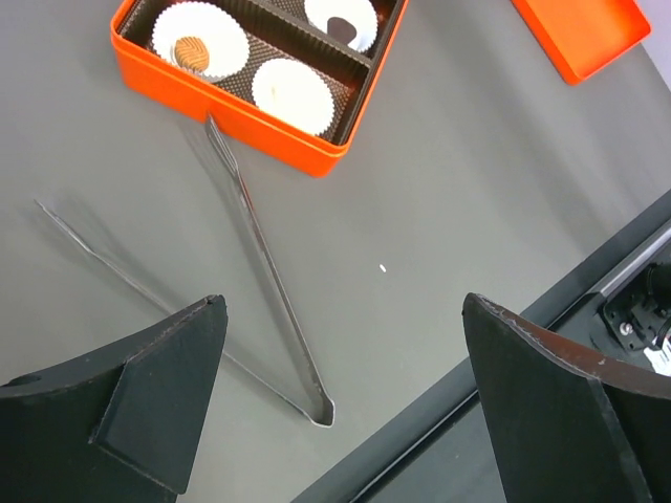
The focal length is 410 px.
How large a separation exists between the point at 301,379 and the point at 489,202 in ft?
0.898

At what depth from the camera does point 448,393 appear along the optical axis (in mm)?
390

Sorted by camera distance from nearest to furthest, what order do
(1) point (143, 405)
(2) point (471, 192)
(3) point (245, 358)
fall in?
(1) point (143, 405) → (3) point (245, 358) → (2) point (471, 192)

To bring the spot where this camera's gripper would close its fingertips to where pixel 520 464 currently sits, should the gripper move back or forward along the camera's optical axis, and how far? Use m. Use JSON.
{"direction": "back", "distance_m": 0.048}

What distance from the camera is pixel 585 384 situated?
0.243 feet

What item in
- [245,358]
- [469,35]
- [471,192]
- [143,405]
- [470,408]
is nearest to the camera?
[143,405]

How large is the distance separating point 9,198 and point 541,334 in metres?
0.363

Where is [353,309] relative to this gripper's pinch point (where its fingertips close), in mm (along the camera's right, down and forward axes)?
(11, 33, 224)

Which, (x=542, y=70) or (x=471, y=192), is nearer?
(x=471, y=192)

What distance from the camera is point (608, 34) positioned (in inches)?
22.78

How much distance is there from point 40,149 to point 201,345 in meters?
0.290

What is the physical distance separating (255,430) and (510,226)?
1.086 feet

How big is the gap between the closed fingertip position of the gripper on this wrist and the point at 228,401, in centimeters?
22.0

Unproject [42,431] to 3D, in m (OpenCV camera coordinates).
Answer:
(-0.045, 0.027, 0.061)

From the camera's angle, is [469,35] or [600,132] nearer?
[469,35]

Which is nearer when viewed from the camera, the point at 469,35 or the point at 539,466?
the point at 539,466

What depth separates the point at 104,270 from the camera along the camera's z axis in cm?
31.3

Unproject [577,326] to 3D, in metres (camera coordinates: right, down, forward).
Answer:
(0.261, 0.082, 0.449)

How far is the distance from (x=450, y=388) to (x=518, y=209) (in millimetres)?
214

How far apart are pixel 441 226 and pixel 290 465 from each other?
263 mm

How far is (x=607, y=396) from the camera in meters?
0.068

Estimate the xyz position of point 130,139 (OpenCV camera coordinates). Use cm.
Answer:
(-17.5, -9.4, 33.8)

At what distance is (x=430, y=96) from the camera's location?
1.479 feet

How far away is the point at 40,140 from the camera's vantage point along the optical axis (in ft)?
1.037

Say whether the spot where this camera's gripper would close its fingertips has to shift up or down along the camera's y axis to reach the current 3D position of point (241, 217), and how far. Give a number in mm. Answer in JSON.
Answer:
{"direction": "up", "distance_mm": 49}

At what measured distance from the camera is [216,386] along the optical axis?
1.060 feet

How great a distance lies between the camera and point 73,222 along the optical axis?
31.3 cm
